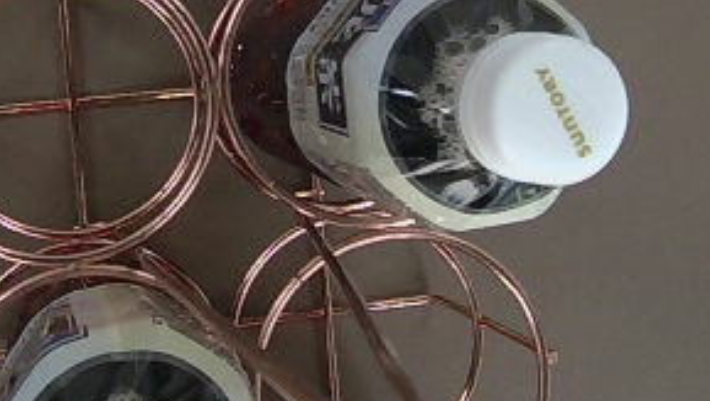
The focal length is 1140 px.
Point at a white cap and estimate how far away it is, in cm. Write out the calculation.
Pixel: (544, 97)
Edges: (460, 109), (627, 109)
Size in pixels = 627 − 460 = 167 px
Physical size ≈ 3.3 cm
Depth = focal length × physical size / size in pixels = 1140 × 3.3 / 167 = 22.5 cm
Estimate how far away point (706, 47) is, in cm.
46.3
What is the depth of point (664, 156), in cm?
45.9
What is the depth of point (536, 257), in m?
0.450
